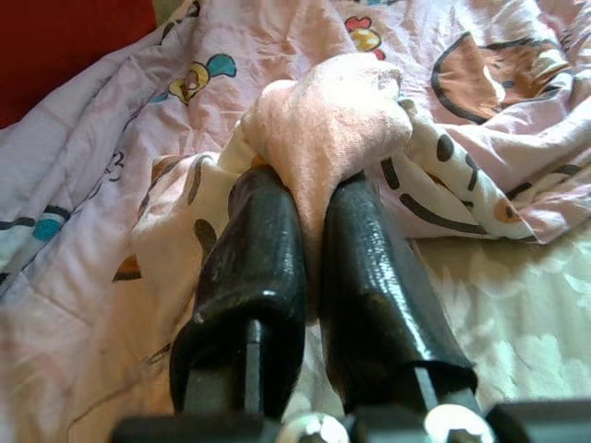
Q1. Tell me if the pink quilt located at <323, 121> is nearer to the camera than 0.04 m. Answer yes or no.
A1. No

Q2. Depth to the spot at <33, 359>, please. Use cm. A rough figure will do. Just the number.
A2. 33

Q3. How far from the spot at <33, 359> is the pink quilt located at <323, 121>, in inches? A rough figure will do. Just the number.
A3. 15

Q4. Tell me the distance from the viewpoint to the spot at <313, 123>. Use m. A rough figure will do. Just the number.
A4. 0.07

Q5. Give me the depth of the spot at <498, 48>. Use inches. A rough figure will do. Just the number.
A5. 20

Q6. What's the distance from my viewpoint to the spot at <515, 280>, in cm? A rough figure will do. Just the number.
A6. 35

